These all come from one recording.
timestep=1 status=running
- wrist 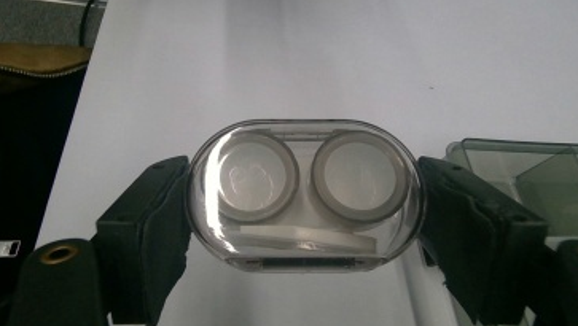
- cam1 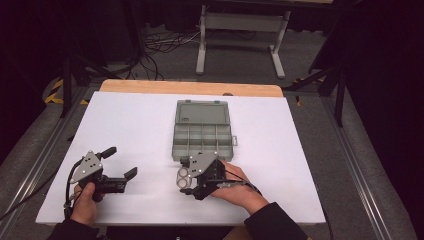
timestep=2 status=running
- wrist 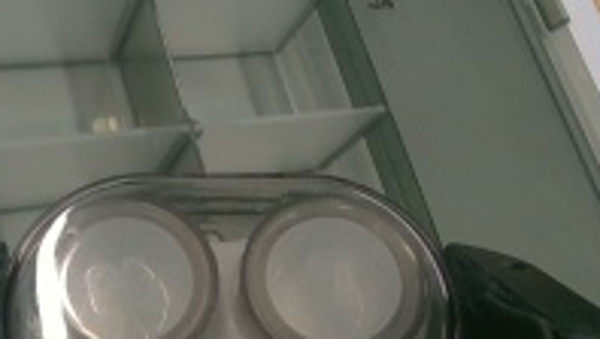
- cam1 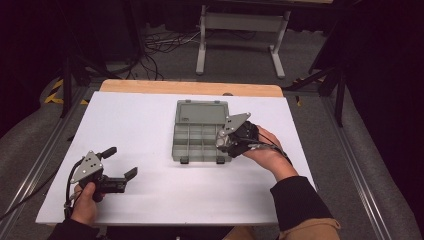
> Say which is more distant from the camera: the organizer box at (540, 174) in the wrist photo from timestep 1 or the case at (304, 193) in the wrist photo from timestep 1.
The organizer box, it's more distant.
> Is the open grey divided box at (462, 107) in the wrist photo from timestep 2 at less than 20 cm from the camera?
No
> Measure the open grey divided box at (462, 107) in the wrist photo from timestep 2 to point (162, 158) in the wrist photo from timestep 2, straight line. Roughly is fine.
They're about 14 cm apart.
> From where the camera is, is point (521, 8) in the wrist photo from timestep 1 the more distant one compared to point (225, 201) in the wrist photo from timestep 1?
Yes
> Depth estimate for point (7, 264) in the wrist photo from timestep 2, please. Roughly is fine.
Close to 8 cm.
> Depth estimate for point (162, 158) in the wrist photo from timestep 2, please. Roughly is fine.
It's 18 cm away.
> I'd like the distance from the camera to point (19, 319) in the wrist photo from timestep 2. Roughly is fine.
8 cm.
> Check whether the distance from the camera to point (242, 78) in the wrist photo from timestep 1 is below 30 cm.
Yes
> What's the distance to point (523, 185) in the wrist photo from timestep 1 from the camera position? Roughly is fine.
It's 20 cm away.
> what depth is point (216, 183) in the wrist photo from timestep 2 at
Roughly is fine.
It's roughly 9 cm from the lens.
